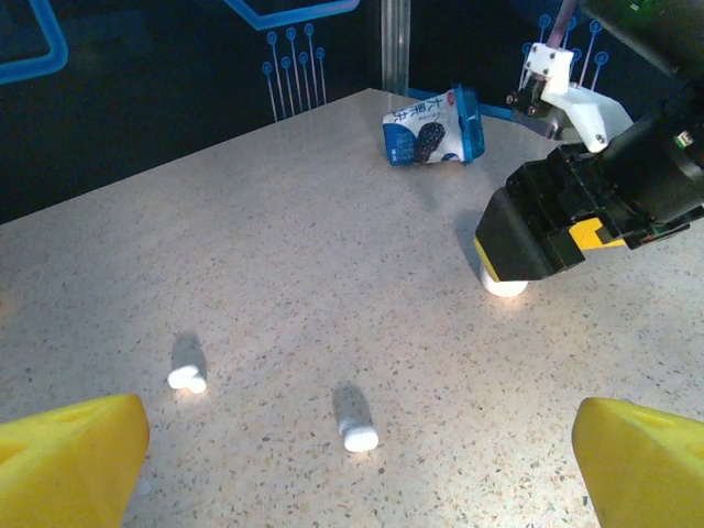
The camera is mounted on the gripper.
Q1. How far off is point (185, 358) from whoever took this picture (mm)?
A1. 323 millimeters

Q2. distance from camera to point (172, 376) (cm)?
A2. 29.3 centimeters

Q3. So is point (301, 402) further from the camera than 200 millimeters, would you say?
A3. Yep

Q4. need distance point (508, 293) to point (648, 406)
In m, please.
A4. 0.121 meters

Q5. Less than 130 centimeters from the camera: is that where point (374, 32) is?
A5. Yep

